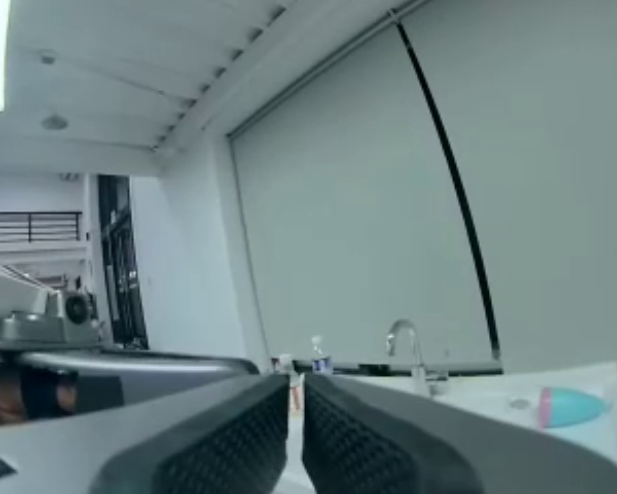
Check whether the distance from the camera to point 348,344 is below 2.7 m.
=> Yes.
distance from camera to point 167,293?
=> Approximately 3.45 m.
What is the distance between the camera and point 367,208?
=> Approximately 1.90 m.
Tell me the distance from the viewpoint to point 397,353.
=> Approximately 1.87 m.
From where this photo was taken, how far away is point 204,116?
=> Approximately 2.47 m.
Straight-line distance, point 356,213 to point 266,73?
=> Approximately 1.20 m.
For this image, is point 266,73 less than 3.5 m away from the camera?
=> Yes.
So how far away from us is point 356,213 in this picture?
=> Approximately 1.96 m.
